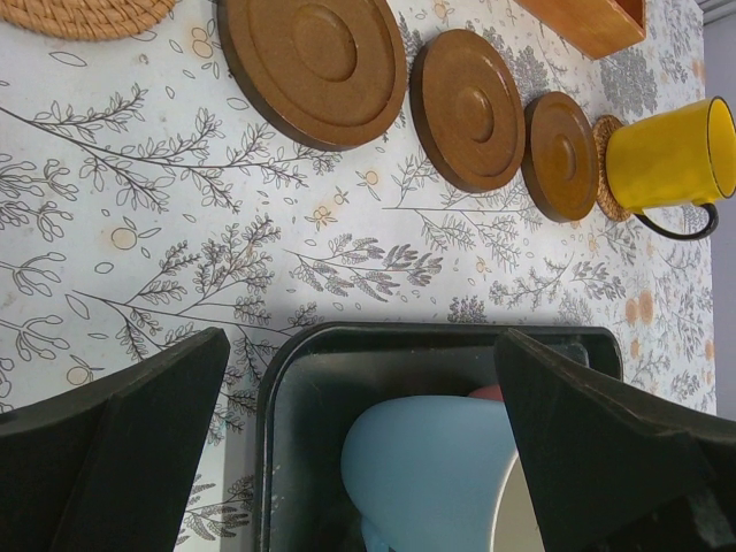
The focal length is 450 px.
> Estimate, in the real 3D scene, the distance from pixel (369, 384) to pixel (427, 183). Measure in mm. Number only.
130
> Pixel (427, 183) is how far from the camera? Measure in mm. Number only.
285
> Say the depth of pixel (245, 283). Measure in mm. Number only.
207
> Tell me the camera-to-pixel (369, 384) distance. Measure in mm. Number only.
247
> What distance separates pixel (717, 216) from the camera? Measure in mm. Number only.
380
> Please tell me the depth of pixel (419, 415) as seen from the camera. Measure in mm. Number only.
203
